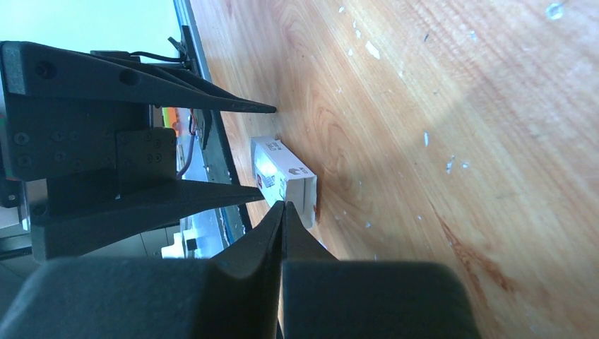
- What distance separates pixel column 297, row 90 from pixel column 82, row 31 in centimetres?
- Roughly 69.1 cm in a straight line.
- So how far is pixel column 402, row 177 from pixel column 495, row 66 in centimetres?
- Roughly 4.3 cm.
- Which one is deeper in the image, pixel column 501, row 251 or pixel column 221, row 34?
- Pixel column 221, row 34 is the more distant one.
